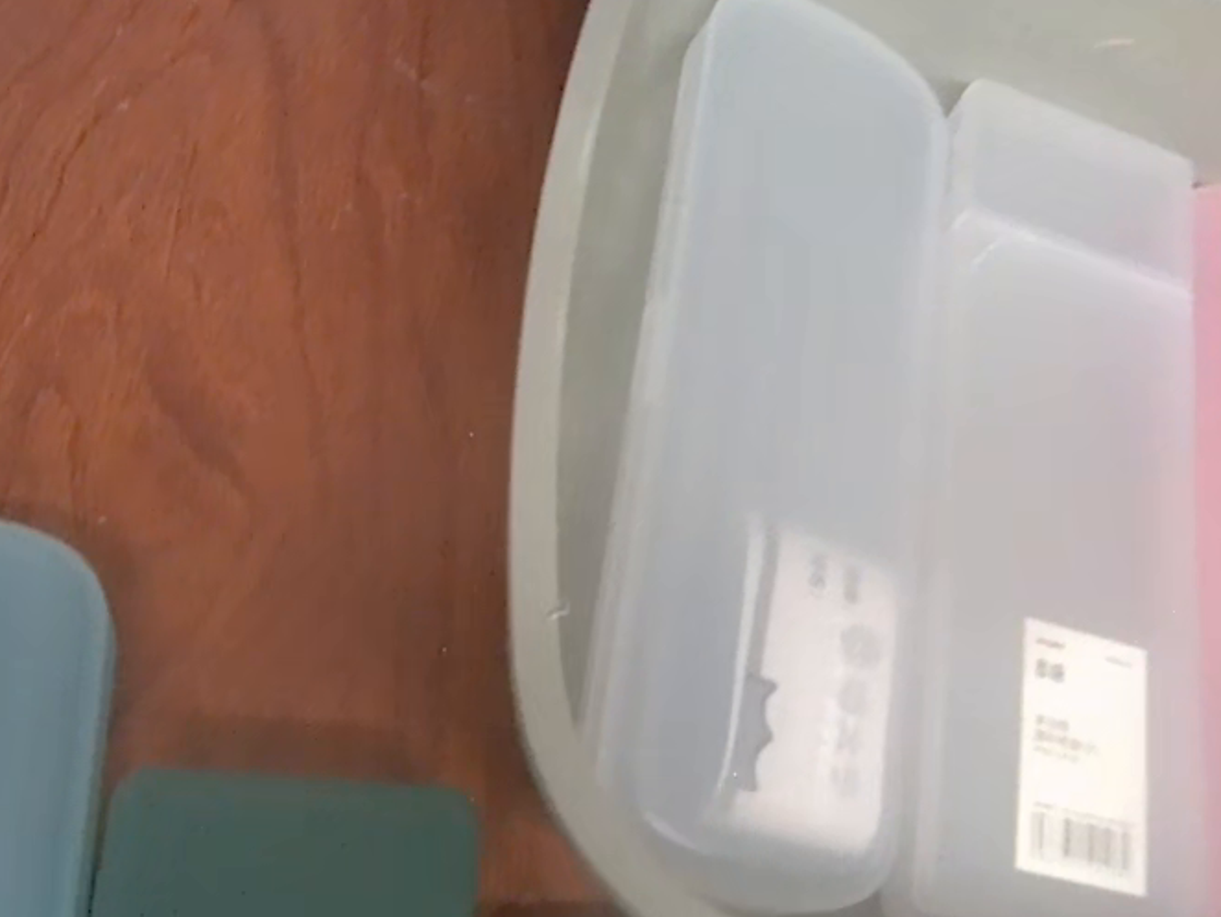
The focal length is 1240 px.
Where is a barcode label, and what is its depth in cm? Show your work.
Pixel: (1079, 774)
Edges: (1081, 631), (1081, 884)
Span in pixels = 884 - 631 = 253 px
Physical span ≈ 5.5 cm
Distance = focal length * physical span / span in pixels = 1240 * 5.5 / 253 = 27.0 cm
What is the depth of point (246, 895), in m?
0.231
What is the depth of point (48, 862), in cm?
23.3
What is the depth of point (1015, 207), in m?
0.329
